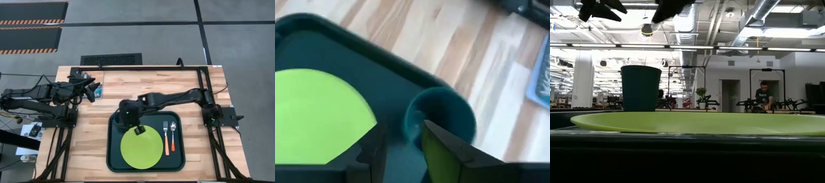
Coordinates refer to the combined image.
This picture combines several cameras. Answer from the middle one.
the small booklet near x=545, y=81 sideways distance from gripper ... 31 cm right
